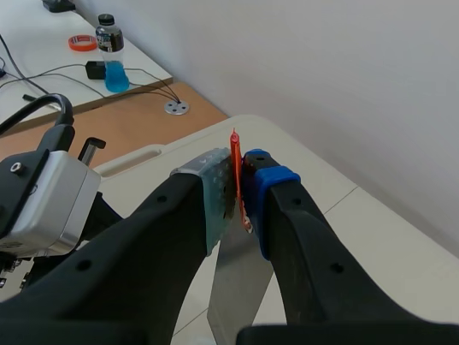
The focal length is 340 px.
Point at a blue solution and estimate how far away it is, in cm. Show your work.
Location: (117, 83)
Opposite edges: (117, 61), (117, 92)
Size in pixels = 92 − 61 = 31 px
Physical size ≈ 9.6 cm
Distance from the camera = focal length × physical size / size in pixels = 340 × 9.6 / 31 = 105.3 cm
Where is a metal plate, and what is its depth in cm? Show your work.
Location: (173, 108)
Opposite edges: (164, 107), (188, 108)
Size in pixels = √((188 − 164)² + (108 − 107)²) = 24 px
Physical size ≈ 7.1 cm
Distance from the camera = focal length × physical size / size in pixels = 340 × 7.1 / 24 = 100.6 cm
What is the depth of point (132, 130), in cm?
91.5
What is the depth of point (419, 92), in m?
0.582
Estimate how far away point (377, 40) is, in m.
0.598
